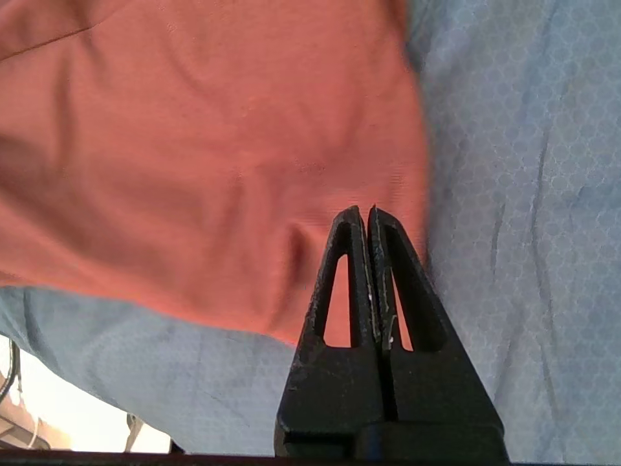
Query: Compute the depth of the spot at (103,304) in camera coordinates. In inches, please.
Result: I'd estimate 13.0 inches.
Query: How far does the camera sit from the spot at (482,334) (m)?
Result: Maybe 0.208 meters.
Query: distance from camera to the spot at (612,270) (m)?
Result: About 0.182 meters from the camera.
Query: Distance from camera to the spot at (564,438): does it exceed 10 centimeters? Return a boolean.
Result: true
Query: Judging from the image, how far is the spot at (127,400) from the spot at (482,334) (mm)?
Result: Estimated: 287 millimeters.
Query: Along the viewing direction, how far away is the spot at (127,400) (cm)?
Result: The camera is 34.6 centimeters from the spot at (127,400).
